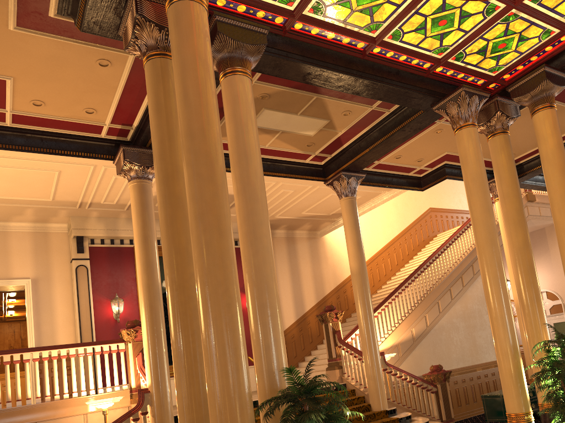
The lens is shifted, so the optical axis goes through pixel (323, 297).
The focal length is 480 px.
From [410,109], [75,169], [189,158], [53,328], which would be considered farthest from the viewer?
[53,328]

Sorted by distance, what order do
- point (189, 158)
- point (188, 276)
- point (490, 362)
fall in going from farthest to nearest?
point (490, 362)
point (188, 276)
point (189, 158)

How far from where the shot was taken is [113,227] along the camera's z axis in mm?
11773

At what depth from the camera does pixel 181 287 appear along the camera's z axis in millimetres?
4502

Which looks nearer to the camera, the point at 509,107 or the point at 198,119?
the point at 198,119

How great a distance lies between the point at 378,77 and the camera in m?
6.87

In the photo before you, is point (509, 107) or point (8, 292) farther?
point (8, 292)

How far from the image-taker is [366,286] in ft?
32.4

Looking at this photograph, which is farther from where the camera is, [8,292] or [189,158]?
[8,292]

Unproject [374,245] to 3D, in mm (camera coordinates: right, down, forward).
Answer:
(1914, -1848, 17201)

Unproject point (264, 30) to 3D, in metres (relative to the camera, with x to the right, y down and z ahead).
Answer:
(-0.67, -3.00, 5.39)

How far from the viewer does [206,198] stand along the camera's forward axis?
390 cm

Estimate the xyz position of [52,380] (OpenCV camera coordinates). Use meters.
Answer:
(-6.12, 1.93, 11.01)

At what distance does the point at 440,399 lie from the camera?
413 inches

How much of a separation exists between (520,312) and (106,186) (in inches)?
385

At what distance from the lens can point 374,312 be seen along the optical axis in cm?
1160

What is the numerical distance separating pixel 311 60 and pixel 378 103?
2.09 metres

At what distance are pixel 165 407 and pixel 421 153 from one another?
7.32 metres

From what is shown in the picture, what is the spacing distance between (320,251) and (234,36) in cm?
1078

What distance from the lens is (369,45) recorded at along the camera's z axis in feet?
21.2

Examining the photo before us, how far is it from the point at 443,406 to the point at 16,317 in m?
12.9

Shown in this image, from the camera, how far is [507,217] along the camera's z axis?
25.7 feet

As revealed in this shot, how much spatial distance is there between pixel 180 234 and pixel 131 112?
377 centimetres
